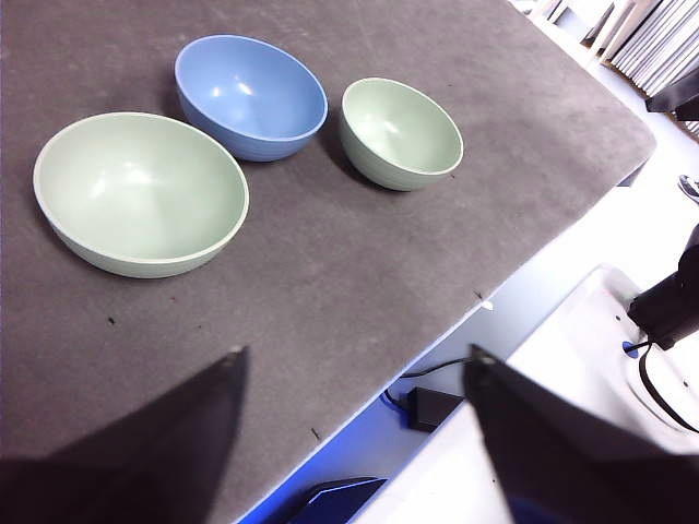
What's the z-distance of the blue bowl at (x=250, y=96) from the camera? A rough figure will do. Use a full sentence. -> Along the camera's viewing axis, the blue bowl at (x=250, y=96) is 0.51 m out.
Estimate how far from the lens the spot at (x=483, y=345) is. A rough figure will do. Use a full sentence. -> The spot at (x=483, y=345) is at a depth of 1.53 m.
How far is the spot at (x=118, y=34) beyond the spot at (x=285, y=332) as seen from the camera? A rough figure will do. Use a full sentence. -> The difference in camera distance, the spot at (x=118, y=34) minus the spot at (x=285, y=332), is 0.12 m.
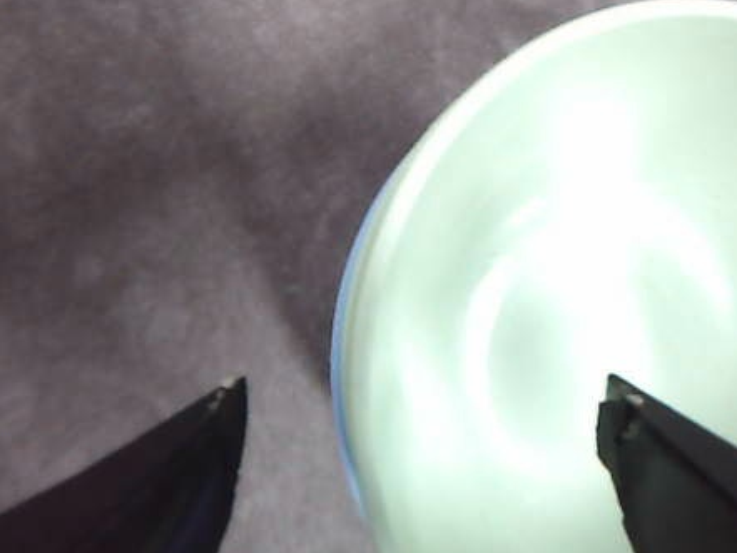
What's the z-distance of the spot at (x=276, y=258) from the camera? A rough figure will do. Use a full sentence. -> Along the camera's viewing axis, the spot at (x=276, y=258) is 0.21 m out.
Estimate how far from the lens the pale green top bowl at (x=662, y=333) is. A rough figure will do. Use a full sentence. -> The pale green top bowl at (x=662, y=333) is at a depth of 0.22 m.
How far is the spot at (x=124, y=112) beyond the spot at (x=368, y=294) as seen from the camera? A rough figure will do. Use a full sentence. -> The difference in camera distance, the spot at (x=124, y=112) minus the spot at (x=368, y=294), is 0.07 m.
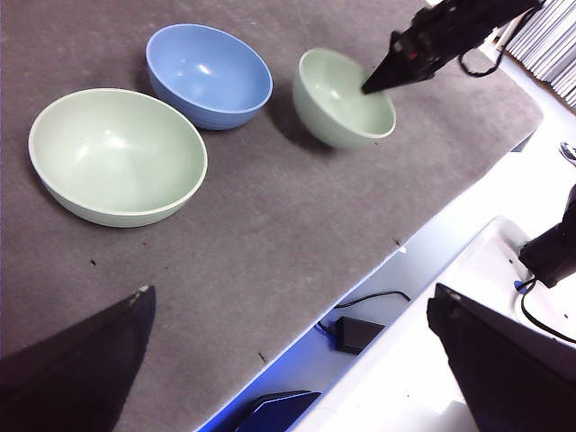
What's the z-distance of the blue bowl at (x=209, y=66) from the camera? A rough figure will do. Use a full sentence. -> Along the camera's viewing axis, the blue bowl at (x=209, y=66) is 0.50 m out.
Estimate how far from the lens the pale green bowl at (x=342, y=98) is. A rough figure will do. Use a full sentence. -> The pale green bowl at (x=342, y=98) is at a depth of 0.56 m.
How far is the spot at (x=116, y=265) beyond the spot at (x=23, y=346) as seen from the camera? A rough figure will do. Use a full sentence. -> The difference in camera distance, the spot at (x=116, y=265) minus the spot at (x=23, y=346), is 0.06 m.
